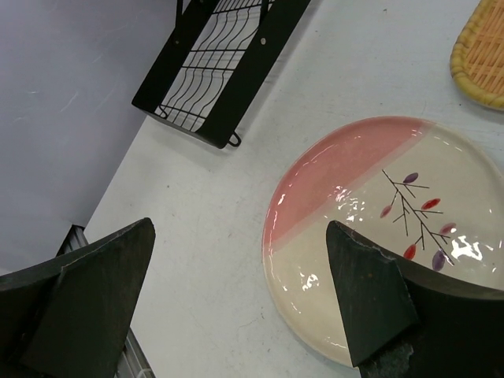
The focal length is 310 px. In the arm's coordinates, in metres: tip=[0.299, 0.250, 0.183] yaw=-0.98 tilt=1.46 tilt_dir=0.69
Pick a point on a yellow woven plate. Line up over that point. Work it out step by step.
Yellow woven plate: pixel (476, 62)
Where the gripper would land: (371, 291)
Offset right in the picture ≈ 0.131 m
Offset up in the picture ≈ 0.160 m
Picture right, in the arm's axes = (cos(yaw), sin(yaw)) = (cos(-0.98), sin(-0.98)) = (0.557, -0.830)
Picture up, in the arm's axes = (-sin(yaw), cos(yaw)) = (0.830, 0.557)
Move = offset right * picture right + offset up * picture up = 0.131 * (0.557, -0.830) + 0.160 * (0.830, 0.557) = (0.206, -0.020) m
Target = tip + move = (0.299, 0.250) + (0.206, -0.020) = (0.505, 0.230) m
Length of the move = sqrt(0.206^2 + (-0.020)^2) = 0.207 m
Lined up to begin with (within 0.02 m)? 0.207 >= 0.02, so no
